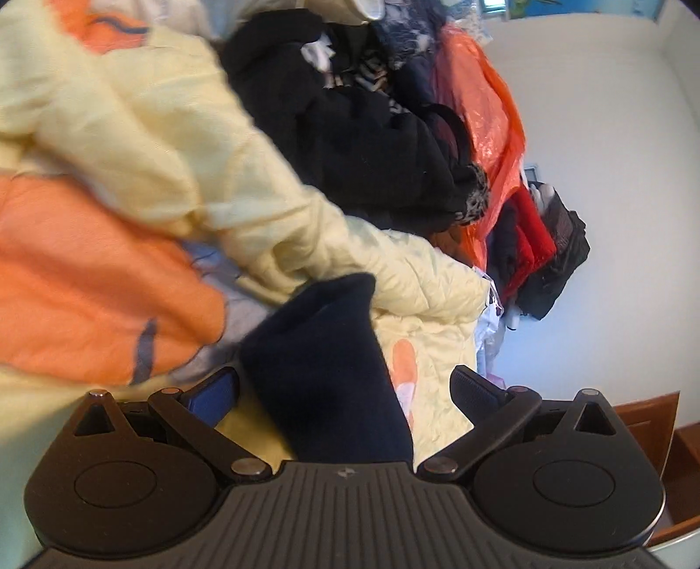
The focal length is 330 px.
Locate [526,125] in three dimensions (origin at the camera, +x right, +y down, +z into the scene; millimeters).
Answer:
(1278, -1163, 1819)

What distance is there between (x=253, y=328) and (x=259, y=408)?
0.040 metres

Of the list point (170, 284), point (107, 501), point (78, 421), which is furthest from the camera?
point (170, 284)

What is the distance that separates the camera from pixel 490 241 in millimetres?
1345

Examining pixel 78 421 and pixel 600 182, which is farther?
pixel 600 182

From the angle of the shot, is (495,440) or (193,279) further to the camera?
(193,279)

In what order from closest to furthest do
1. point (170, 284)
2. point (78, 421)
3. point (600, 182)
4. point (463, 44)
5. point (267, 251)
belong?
1. point (78, 421)
2. point (170, 284)
3. point (267, 251)
4. point (463, 44)
5. point (600, 182)

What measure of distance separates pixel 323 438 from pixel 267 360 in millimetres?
45

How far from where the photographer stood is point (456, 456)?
6.3 cm

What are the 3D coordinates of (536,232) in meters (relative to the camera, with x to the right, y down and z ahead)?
(0.881, -0.273, 1.305)

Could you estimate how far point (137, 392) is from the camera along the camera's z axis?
0.372 ft

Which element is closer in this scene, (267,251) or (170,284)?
(170,284)

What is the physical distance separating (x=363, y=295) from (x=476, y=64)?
0.633m

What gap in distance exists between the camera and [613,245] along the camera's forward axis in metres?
1.650

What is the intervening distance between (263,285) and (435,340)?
0.660 feet

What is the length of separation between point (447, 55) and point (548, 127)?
1.884m

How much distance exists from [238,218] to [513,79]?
2.608 m

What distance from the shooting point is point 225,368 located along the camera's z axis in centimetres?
12.8

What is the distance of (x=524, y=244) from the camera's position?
131.7 centimetres

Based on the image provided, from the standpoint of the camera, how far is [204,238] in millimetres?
128

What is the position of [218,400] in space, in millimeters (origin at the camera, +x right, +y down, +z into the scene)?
(-47, 40, 111)

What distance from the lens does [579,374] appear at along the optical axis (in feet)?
6.028

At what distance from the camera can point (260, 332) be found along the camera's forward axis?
156mm
